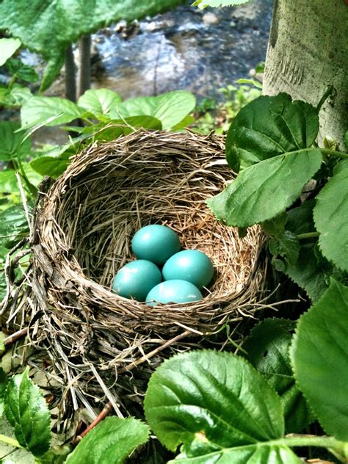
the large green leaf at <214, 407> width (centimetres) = 5.2
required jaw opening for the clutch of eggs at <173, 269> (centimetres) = 5.0
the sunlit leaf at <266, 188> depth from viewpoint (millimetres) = 327
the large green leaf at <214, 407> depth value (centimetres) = 28.4
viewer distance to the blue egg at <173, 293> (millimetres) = 402
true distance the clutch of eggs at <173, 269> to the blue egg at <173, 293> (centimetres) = 3.3
